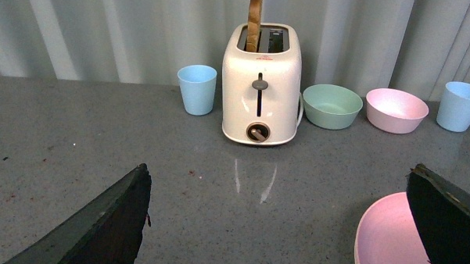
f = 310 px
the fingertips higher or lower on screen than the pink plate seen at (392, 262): higher
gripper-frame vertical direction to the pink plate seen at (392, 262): down
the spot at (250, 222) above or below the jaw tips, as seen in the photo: below
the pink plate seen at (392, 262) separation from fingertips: 35.4 cm
